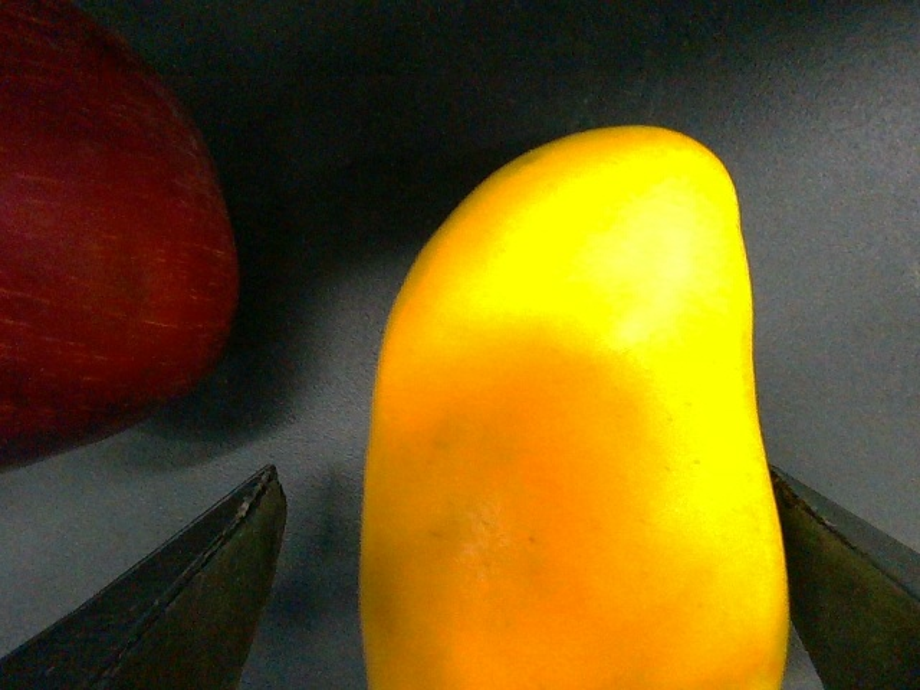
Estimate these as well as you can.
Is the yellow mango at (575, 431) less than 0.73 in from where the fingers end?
No
